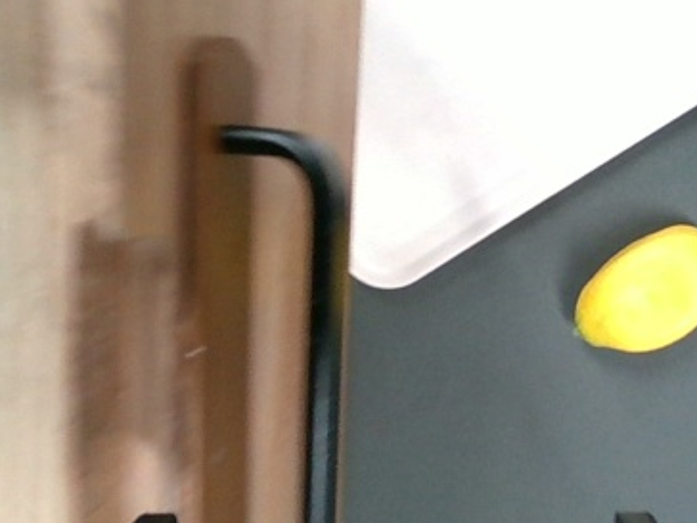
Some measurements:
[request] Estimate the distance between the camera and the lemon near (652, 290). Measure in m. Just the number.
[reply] 0.365
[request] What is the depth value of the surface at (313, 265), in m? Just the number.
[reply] 0.171
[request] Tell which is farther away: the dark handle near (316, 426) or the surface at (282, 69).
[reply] surface at (282, 69)
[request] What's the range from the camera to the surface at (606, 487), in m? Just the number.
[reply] 0.427
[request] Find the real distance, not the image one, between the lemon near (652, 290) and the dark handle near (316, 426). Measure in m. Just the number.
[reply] 0.254
